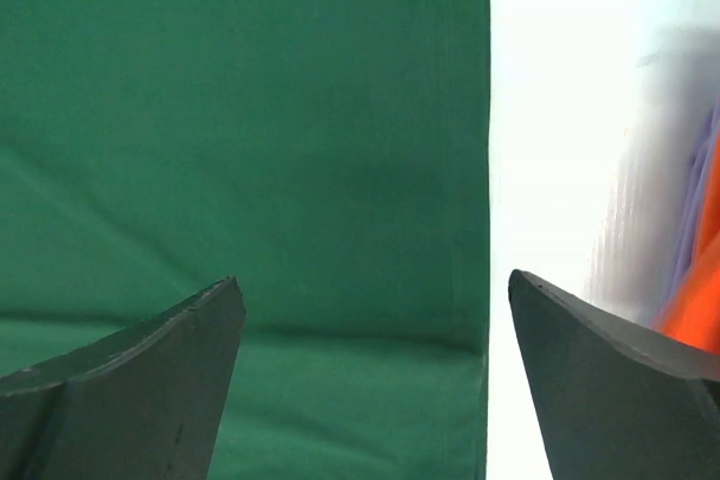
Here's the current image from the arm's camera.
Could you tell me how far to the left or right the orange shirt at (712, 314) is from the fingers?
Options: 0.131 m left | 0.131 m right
0.131 m right
